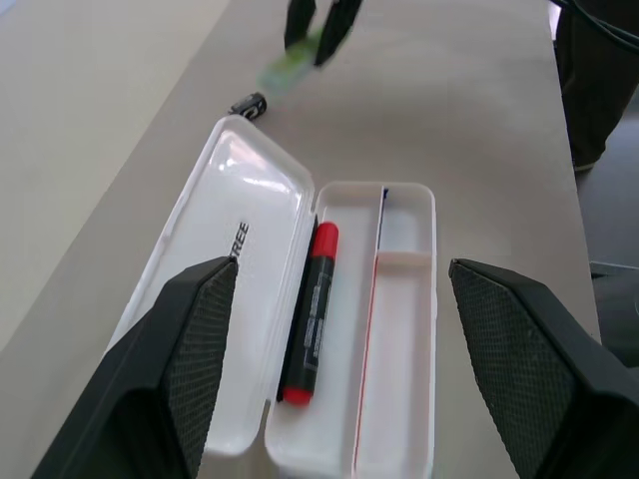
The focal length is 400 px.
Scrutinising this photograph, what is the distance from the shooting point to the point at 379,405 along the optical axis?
0.704 ft

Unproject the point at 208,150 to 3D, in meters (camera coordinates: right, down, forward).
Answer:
(-0.066, -0.054, 0.235)

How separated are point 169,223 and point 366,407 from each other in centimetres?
14.4

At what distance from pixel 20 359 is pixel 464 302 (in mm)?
315

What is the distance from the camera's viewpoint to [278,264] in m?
0.256

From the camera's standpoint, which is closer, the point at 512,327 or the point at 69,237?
the point at 512,327

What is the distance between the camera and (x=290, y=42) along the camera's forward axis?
0.287m

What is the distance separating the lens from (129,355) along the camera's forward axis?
63 mm

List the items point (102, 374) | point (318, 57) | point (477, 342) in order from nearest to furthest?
point (102, 374) → point (477, 342) → point (318, 57)

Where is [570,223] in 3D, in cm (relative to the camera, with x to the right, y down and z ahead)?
(17.5, -1.2, 27.2)

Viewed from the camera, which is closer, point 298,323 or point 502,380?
point 502,380

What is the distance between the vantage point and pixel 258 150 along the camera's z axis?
0.876ft

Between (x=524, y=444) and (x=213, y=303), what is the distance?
0.065m

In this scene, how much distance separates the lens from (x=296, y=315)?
243 millimetres

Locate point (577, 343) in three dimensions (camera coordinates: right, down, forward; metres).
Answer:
(0.042, 0.017, 0.063)

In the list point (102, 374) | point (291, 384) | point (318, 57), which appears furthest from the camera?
point (318, 57)

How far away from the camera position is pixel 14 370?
0.895ft

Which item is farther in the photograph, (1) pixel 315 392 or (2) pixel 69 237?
(2) pixel 69 237

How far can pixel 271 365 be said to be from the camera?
0.743 feet

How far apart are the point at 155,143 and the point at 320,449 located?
322mm

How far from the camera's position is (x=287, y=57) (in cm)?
29.0

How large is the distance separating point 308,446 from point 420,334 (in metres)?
0.089
